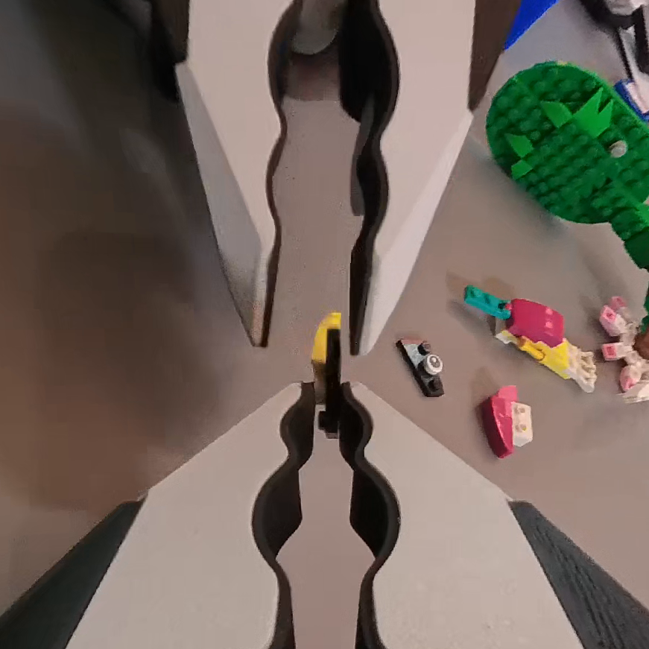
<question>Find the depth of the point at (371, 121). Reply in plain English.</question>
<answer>From the viewpoint of this photo, the point at (371, 121) is 17.4 centimeters away.</answer>
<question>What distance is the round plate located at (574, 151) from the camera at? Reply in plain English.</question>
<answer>Along the camera's viewing axis, the round plate located at (574, 151) is 32.2 centimeters out.</answer>
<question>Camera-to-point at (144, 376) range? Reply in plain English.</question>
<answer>From the lens, the point at (144, 376) is about 18.3 centimeters away.</answer>
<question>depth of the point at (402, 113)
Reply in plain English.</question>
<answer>From where the picture was taken, the point at (402, 113) is about 15.6 centimeters away.</answer>
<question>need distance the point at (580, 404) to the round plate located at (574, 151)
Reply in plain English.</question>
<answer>Taking depth into account, the point at (580, 404) and the round plate located at (574, 151) are 12.6 centimeters apart.</answer>
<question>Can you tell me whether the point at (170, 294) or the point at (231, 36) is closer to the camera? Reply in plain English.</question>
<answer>In the depth comparison of the point at (170, 294) and the point at (231, 36), the closer one is the point at (231, 36).</answer>
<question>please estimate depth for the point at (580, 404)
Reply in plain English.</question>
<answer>Looking through the camera, the point at (580, 404) is about 29.4 centimeters away.</answer>
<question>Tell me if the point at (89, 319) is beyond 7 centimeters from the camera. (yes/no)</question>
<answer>Yes.</answer>
